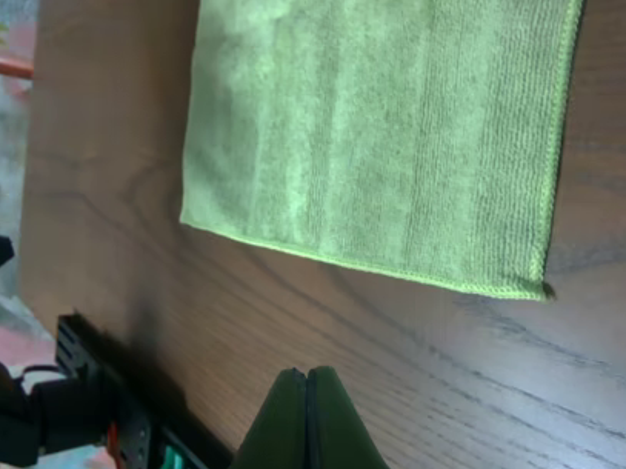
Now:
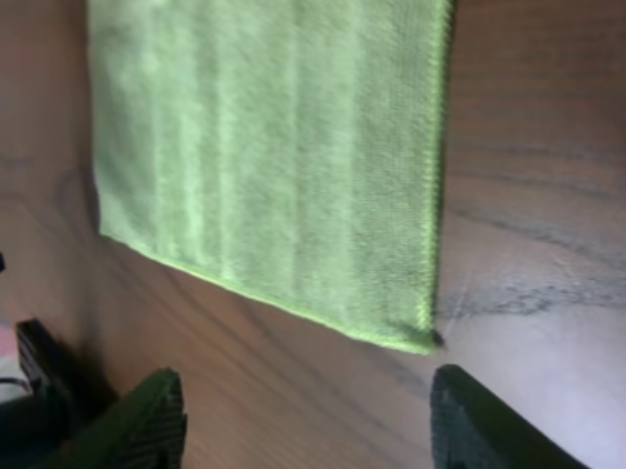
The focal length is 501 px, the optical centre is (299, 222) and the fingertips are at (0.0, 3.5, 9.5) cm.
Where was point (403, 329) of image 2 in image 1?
[517, 280]
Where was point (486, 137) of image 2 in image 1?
[608, 115]
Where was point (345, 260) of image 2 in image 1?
[463, 222]
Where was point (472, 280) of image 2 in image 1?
[586, 236]
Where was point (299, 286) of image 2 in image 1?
[407, 252]
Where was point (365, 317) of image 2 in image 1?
[481, 269]
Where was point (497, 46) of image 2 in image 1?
[622, 44]
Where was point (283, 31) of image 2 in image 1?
[413, 35]
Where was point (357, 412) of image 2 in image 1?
[454, 366]
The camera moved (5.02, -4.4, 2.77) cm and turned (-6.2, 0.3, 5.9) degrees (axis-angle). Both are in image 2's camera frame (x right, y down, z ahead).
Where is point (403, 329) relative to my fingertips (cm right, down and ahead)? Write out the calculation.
Same point in image 1: (517, 280)
Lens distortion: small
With the camera's turn undone = (517, 280) rotated by (6.2, -0.3, -5.9) degrees = (515, 203)
Disparity in y = 203 - 329 = -126 px
Pixels from centre = 203 - 222 = -19 px
Depth = (focal length · move down - pixels from centre · move ahead) / disparity = (501 · (-4.4) - (-19) · 2.77) / (-126) = (-2204.4 - (-52.63)) / (-126) = -2151.77 / (-126) = 17.1 cm
Right of the camera = (x - centre x) · depth / focal length = (403 - 299) · 17.1 / 501 = 3.5 cm
Down from the camera = (y - centre y) · depth / focal length = (329 - 222) · 17.1 / 501 = 3.7 cm
From the fingertips = (right, down, depth) - fingertips = (3.5, 3.7, 17.1) - (0.0, 3.5, 9.5) = (3.5, 0.2, 7.6) cm
Between the fingers? no
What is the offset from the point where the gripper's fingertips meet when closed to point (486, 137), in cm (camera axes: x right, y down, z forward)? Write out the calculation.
Same point in image 1: (608, 115)
Lens distortion: small
With the camera's turn undone = (608, 115) rotated by (6.2, -0.3, -5.9) degrees = (599, 25)
Disparity in x = 599 - 486 = 113 px
Pixels from centre = 599 - 299 = 300 px
Depth = (focal length · move right - pixels from centre · move ahead) / disparity = (501 · 5.02 - 300 · 2.77) / 113 = (2515.02 - 831) / 113 = 1684.02 / 113 = 14.9 cm
Right of the camera = (x - centre x) · depth / focal length = (486 - 299) · 14.9 / 501 = 5.6 cm
Down from the camera = (y - centre y) · depth / focal length = (137 - 222) · 14.9 / 501 = -2.5 cm
From the fingertips = (right, down, depth) - fingertips = (5.6, -2.5, 14.9) - (0.0, 3.5, 9.5) = (5.6, -6.0, 5.4) cm
Between the fingers? no
